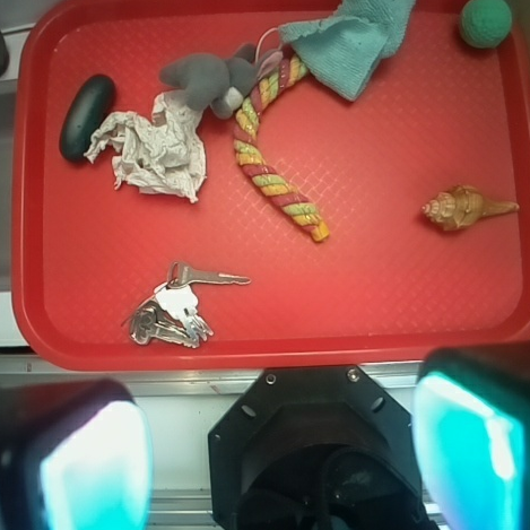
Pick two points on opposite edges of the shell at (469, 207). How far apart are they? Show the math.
Physical span ~ 2.9 cm
Endpoints: (462, 186), (475, 222)
Span in the image = sqrt((475 - 462)**2 + (222 - 186)**2) = 38 px
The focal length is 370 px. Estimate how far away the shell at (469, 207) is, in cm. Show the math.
Distance from the camera = focal length * physical span / span in the image = 370 * 2.9 / 38 = 28.2 cm
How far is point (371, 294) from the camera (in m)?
0.298
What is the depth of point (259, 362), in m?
0.282
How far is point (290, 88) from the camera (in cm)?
30.5
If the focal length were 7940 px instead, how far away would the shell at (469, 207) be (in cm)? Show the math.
Distance from the camera = focal length * physical span / span in the image = 7940 * 2.9 / 38 = 605.9 cm
